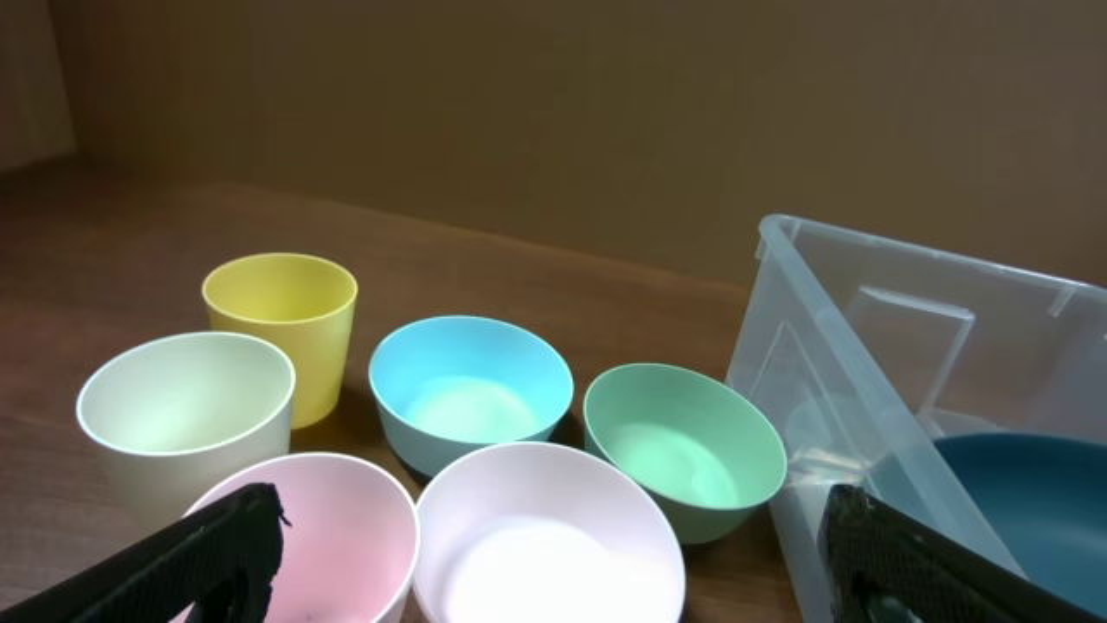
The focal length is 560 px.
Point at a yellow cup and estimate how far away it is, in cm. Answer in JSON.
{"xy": [279, 295], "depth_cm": 33.4}
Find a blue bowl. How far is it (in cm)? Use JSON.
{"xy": [471, 379], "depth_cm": 38.8}
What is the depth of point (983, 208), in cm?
57.1
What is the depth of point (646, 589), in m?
0.251
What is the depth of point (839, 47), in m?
0.511
